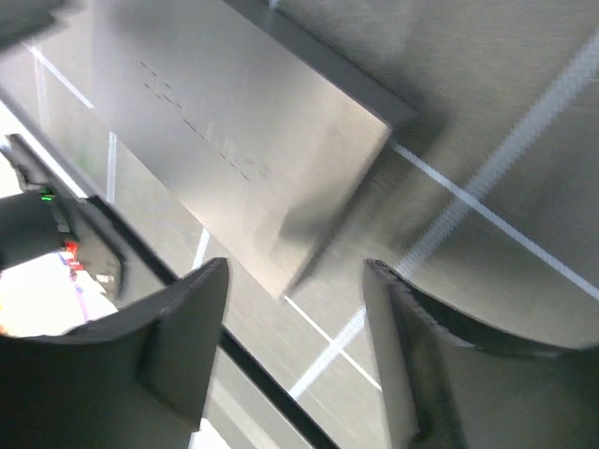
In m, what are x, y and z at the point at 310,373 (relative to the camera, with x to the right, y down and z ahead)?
(0.006, 0.089, 0.217)

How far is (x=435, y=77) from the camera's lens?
11.6cm

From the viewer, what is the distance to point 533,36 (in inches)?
3.83

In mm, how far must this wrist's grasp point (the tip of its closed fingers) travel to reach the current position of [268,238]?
18

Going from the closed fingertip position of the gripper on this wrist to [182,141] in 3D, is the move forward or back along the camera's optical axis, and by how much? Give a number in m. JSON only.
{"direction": "forward", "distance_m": 0.019}

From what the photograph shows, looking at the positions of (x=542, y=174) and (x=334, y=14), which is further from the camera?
(x=334, y=14)

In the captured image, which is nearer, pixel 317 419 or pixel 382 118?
pixel 382 118

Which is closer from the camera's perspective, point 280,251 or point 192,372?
point 192,372

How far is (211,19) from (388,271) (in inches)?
4.41

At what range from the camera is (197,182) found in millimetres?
173

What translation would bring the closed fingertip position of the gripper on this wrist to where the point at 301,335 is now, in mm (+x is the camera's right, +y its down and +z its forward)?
(3, 45, 59)

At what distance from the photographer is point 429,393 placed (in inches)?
3.15

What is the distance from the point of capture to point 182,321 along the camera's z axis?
95 mm

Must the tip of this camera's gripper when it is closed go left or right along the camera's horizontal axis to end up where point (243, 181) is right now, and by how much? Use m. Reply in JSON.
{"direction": "left", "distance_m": 0.021}

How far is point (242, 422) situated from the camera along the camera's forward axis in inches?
11.37

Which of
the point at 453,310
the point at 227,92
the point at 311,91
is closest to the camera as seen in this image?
the point at 453,310

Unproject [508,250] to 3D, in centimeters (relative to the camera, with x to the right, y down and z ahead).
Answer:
(7.0, 0.9, 12.2)

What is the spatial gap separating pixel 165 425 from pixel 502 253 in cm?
11.3

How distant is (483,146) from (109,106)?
186 mm

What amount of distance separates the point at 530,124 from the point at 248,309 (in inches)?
7.15

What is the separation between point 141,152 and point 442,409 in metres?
0.184

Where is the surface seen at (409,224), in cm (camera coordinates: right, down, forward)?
(4.2, 0.0, 14.1)

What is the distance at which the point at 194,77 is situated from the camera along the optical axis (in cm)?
14.7

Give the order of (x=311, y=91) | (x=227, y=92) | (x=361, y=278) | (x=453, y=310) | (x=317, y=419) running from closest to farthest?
(x=453, y=310), (x=311, y=91), (x=227, y=92), (x=361, y=278), (x=317, y=419)

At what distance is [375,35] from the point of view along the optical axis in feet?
0.402

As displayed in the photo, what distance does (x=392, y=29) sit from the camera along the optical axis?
0.389 feet

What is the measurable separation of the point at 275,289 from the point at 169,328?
8.5cm
